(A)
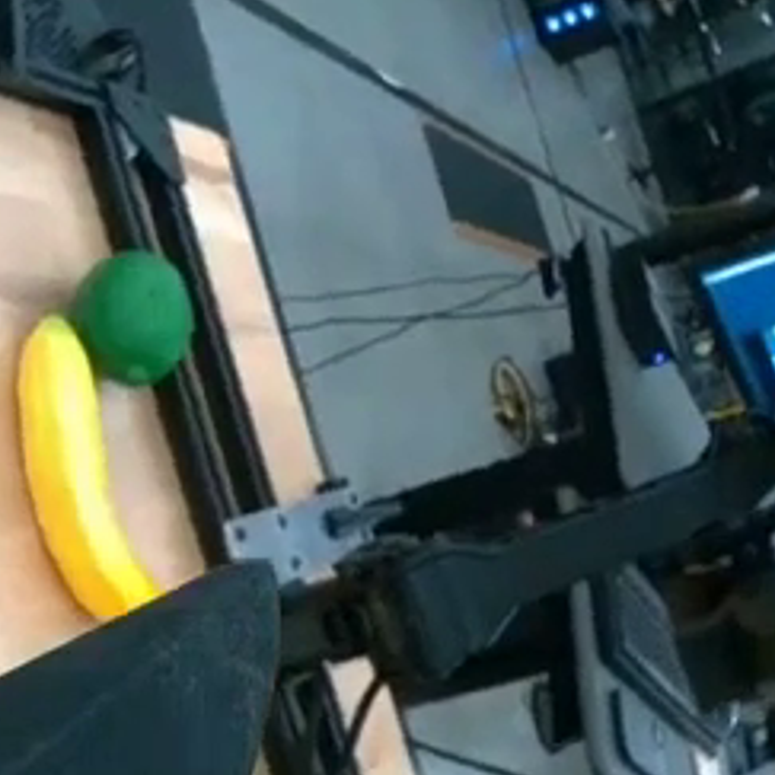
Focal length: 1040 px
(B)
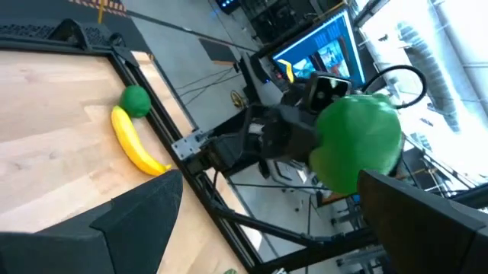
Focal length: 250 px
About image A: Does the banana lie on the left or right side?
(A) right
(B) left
B
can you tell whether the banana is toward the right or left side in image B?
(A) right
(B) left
B
